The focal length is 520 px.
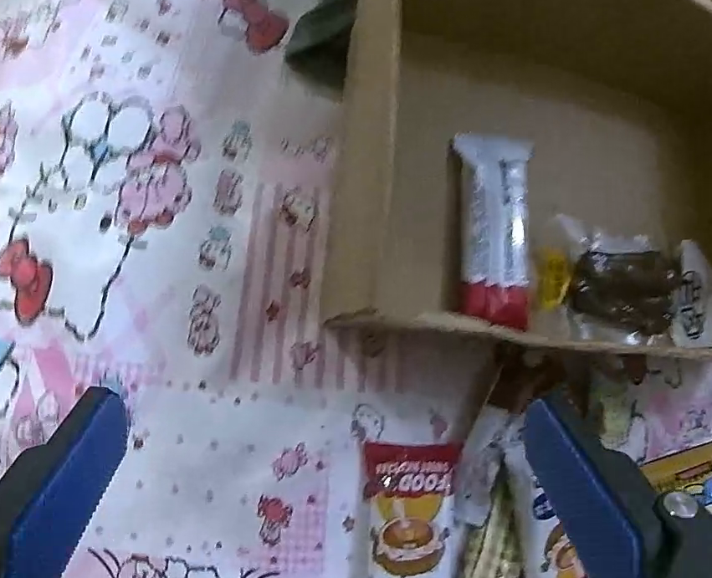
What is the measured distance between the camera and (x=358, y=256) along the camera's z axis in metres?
0.173

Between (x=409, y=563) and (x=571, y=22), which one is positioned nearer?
(x=409, y=563)

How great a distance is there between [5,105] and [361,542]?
30.9cm

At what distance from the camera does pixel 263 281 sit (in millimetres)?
238

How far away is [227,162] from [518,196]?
0.154m

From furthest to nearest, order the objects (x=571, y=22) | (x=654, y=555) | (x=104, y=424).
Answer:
(x=571, y=22) > (x=104, y=424) > (x=654, y=555)

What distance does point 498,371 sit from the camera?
24.0 centimetres

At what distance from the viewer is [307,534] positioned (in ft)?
0.672

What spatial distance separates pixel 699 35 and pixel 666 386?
0.693 feet

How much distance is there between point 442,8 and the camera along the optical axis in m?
0.248

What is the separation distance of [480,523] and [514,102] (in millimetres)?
229

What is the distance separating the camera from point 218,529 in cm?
19.7

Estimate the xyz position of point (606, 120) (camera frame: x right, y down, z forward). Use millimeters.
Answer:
(164, -106, 295)

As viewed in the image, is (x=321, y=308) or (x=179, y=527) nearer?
(x=179, y=527)

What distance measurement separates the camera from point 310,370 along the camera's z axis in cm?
23.1

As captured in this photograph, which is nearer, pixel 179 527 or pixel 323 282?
pixel 179 527

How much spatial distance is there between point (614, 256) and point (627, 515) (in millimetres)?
228

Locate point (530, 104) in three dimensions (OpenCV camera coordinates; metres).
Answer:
(0.106, -0.109, 0.283)

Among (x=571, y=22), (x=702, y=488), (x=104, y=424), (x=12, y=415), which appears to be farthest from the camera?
(x=571, y=22)

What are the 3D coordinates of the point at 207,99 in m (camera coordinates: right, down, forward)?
(-0.083, -0.106, 0.268)

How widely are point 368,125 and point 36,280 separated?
17.0 cm

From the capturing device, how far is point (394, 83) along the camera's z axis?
153 millimetres

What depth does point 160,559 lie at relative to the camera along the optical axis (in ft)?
0.606
